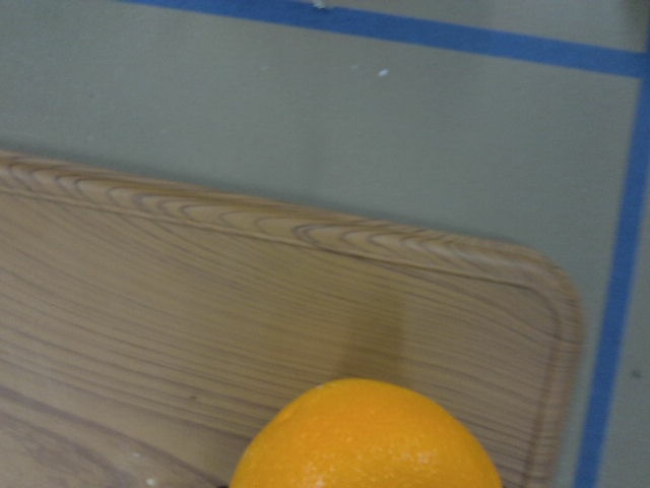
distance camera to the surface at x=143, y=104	186 mm
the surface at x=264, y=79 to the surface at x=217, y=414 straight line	130 mm
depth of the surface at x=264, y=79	187 mm
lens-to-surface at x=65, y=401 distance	173 mm
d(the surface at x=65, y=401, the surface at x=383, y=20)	189 mm
